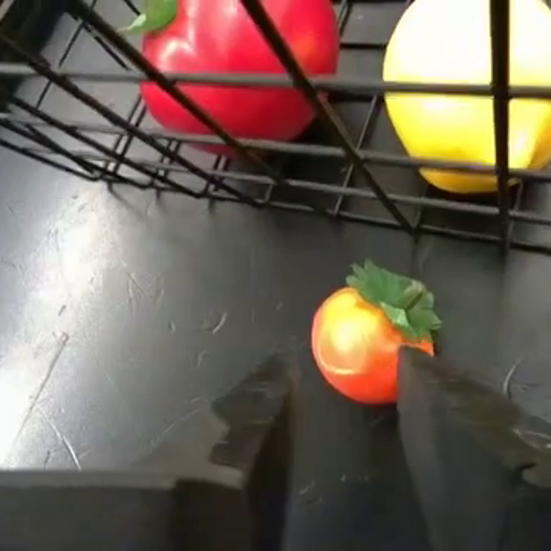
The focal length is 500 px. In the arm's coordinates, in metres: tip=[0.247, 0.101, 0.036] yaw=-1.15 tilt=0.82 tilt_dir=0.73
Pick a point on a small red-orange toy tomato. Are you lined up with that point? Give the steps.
Small red-orange toy tomato: at (366, 340)
Going straight down, the gripper lands at: (362, 380)
Error right in the image ~ 0.003 m
Error up in the image ~ 0.009 m
Image right, in the arm's axes = (cos(yaw), sin(yaw)) = (cos(-1.15), sin(-1.15)) = (0.408, -0.913)
Image up, in the arm's axes = (-sin(yaw), cos(yaw)) = (0.913, 0.408)
Move = error right * image right + error up * image up = 0.003 * (0.408, -0.913) + 0.009 * (0.913, 0.408) = (0.009, 0.001) m
New position = tip + move = (0.247, 0.101) + (0.009, 0.001) = (0.256, 0.102) m
Length of the move = sqrt(0.009**2 + 0.001**2) = 0.009 m
Lined up (within 0.02 m)? 0.009 < 0.02, so yes
